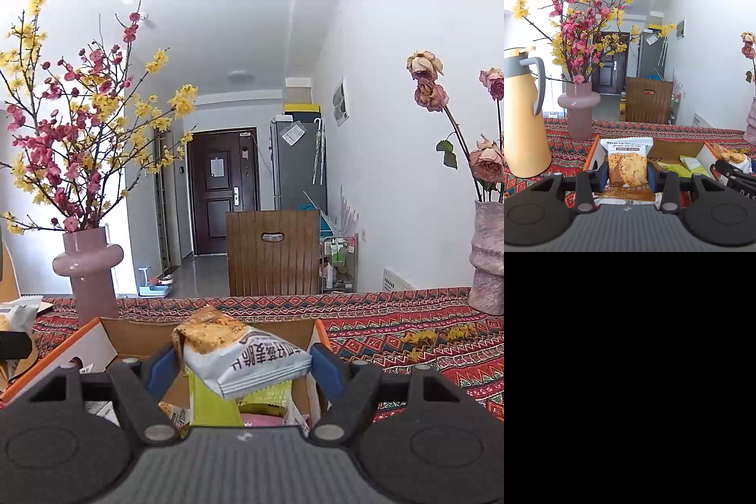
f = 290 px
What's the z-distance of the point at [344, 106] from the camera? Reply in plain English.
Answer:
I'd say 1.95m.
Any idea how far the point at [350, 89] is from the busy red patterned cloth near [419, 311]? Reply in plain English.
Answer:
roughly 1.83m
Guess how far the busy red patterned cloth near [419, 311] is from the lens. Reply in plain English.
Answer:
It's roughly 0.52m from the lens.
Can you tell how far the point at [350, 89] is from the camera? Reply in plain English.
Answer:
It's roughly 1.75m from the lens.
Distance from camera: which is greater, the point at [156, 264] or the point at [215, 242]? Reply in plain English.
Answer:
The point at [215, 242] sits farther back.
Find the distance between the point at [256, 91] and the camera. Reply in plain English.
Answer:
Depth: 3.96m.
Can you tell how far the point at [227, 174] is from the camera? Reply in plain English.
Answer:
4.70m or so.
What's the camera's distance to the point at [301, 137]? Reply in plain English.
Answer:
About 2.87m from the camera.
